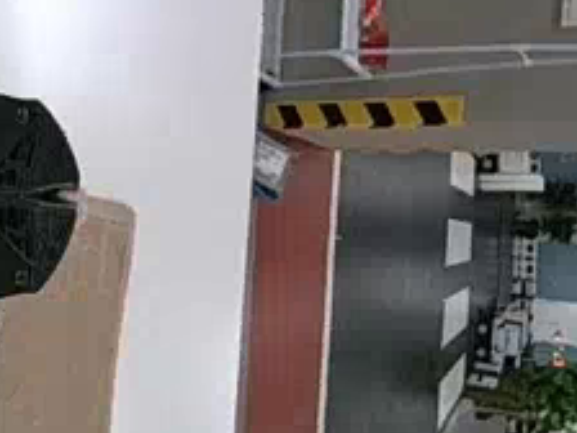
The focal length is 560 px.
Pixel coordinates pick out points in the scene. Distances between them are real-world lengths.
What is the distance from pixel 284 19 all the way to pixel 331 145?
724 mm

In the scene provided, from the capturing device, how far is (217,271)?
22.42 inches

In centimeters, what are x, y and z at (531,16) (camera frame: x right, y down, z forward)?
(82.2, -67.8, 189.5)

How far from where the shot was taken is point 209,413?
1.875 feet

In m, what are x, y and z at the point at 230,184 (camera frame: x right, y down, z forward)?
(-0.061, -0.034, 0.584)

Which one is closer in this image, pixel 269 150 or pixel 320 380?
pixel 269 150

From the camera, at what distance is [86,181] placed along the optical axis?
408 millimetres

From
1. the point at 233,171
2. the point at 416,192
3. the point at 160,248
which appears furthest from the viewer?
the point at 416,192

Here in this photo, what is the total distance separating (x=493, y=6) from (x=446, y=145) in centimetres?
73.5

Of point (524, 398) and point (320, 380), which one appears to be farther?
point (524, 398)

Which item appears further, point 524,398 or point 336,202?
point 524,398

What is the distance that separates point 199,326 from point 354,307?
3169mm

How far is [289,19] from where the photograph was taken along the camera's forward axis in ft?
7.459

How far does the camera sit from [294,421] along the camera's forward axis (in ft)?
9.487

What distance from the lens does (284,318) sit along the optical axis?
8.882 feet

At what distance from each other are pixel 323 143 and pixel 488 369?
7.290 metres

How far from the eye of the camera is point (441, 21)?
2.018 meters

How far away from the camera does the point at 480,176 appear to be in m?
8.698

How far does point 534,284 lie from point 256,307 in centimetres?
1352.0

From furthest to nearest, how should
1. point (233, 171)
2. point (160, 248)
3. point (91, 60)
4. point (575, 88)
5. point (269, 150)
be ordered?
point (269, 150), point (575, 88), point (233, 171), point (160, 248), point (91, 60)

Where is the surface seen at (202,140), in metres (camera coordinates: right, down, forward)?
(-0.084, -0.074, 0.536)

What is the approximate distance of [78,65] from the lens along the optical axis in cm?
39.5

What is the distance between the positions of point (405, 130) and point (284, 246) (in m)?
0.802
